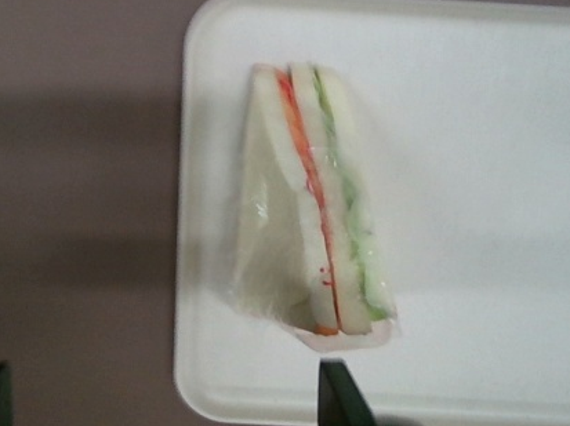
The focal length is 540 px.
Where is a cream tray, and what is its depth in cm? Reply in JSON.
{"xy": [512, 235], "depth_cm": 31.6}
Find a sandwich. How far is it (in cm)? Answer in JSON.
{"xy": [312, 221], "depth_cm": 30.9}
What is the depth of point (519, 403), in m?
0.336
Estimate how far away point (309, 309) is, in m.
0.314
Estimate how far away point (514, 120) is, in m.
0.304
